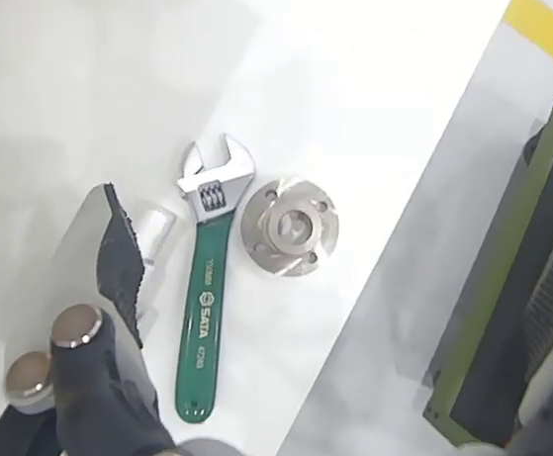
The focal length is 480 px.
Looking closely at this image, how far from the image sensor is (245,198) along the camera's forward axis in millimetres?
282

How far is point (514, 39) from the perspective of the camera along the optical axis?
0.952m

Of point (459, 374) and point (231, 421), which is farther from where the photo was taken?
point (459, 374)

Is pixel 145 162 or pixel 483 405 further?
pixel 483 405

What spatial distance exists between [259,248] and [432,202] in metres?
0.744

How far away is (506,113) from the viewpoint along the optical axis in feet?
3.138

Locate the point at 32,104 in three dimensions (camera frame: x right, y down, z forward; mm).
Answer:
(-133, -67, 270)

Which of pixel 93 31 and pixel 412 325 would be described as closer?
pixel 93 31

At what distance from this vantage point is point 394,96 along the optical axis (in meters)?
0.288

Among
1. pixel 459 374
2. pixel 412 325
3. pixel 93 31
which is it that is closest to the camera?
pixel 93 31

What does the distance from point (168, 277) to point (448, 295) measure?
0.801m

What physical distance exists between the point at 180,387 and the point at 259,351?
44mm

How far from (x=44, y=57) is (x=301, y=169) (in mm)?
153

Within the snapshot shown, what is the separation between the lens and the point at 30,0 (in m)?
0.267

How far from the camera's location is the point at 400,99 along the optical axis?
288 mm

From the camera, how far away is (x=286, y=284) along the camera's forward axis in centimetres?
28.4

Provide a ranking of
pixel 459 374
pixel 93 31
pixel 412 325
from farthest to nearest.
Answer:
pixel 412 325
pixel 459 374
pixel 93 31

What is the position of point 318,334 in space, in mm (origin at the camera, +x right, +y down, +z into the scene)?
(22, 63, 286)

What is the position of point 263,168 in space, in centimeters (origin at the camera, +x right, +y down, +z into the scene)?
(-1.0, -3.4, 28.1)

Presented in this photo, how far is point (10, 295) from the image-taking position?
27.2cm

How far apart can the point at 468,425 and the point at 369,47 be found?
75.3 cm

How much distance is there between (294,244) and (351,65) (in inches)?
4.62

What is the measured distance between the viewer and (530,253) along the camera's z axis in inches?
32.71
